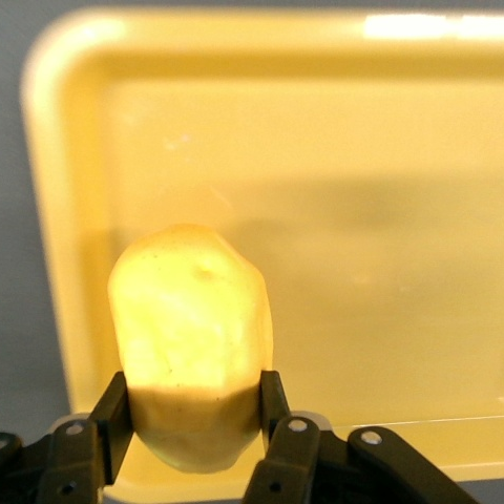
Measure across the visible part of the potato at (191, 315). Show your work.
Actual size ≈ 9.1 cm
Opposite edges: (175, 226), (220, 470)
Size in the image = √((220 - 175)² + (470 - 226)²) = 248 px
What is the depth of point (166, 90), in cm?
19.8
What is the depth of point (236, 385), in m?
0.138
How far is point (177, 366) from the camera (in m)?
0.137
